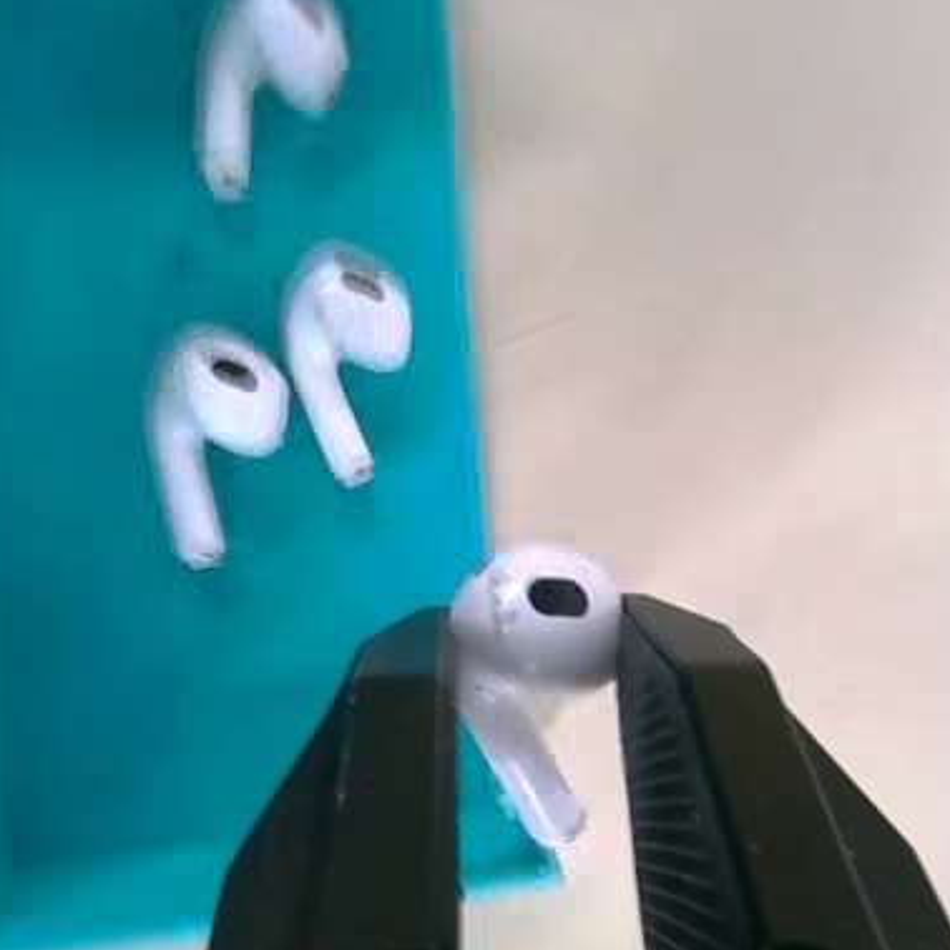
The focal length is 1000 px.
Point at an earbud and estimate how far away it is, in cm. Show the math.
Location: (219, 390)
Opposite edges: (166, 510), (251, 348)
Apparent size = sqrt((251 - 166)**2 + (510 - 348)**2) = 183 px
Actual size ~ 3.2 cm
Distance = focal length * actual size / apparent size = 1000 * 3.2 / 183 = 17.5 cm
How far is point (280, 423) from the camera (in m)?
0.18
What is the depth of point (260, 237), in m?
0.19
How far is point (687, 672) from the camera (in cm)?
7.6
